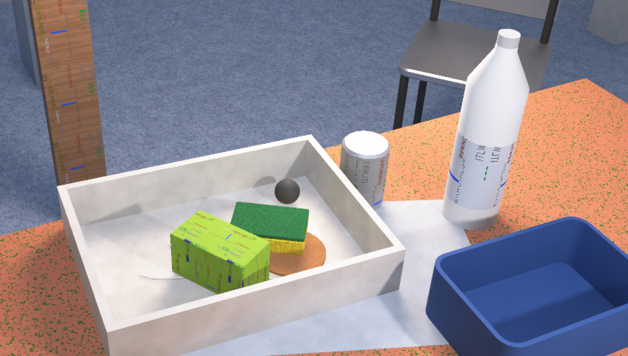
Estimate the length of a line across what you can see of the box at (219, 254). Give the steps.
Physical size ≈ 9.2 cm
Endpoints: (205, 287), (233, 225)
Apparent size = √((233 − 205)² + (287 − 225)²) = 68 px
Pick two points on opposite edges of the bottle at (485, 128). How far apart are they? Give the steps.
Physical size ≈ 8.5 cm
Endpoints: (458, 122), (517, 136)
Apparent size = √((517 − 458)² + (136 − 122)²) = 61 px
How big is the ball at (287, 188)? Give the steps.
Physical size ≈ 3.8 cm
Endpoints: (287, 179), (287, 203)
Apparent size = 203 − 179 = 24 px
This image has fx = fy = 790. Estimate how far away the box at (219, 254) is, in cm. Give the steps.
Depth = focal length × physical size ÷ apparent size = 790 × 9.2 ÷ 68 = 106.9 cm
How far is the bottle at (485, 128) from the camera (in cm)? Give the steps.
Depth = focal length × physical size ÷ apparent size = 790 × 8.5 ÷ 61 = 110.1 cm
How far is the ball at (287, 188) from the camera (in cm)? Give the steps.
Depth = focal length × physical size ÷ apparent size = 790 × 3.8 ÷ 24 = 125.1 cm
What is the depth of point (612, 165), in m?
1.389
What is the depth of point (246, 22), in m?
3.689
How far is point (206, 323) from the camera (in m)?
0.967
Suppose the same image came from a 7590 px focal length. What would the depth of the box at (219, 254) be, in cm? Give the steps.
Depth = focal length × physical size ÷ apparent size = 7590 × 9.2 ÷ 68 = 1026.9 cm
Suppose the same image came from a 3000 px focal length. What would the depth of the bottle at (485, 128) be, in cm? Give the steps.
Depth = focal length × physical size ÷ apparent size = 3000 × 8.5 ÷ 61 = 418.0 cm
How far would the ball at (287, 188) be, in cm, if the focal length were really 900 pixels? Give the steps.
Depth = focal length × physical size ÷ apparent size = 900 × 3.8 ÷ 24 = 142.5 cm
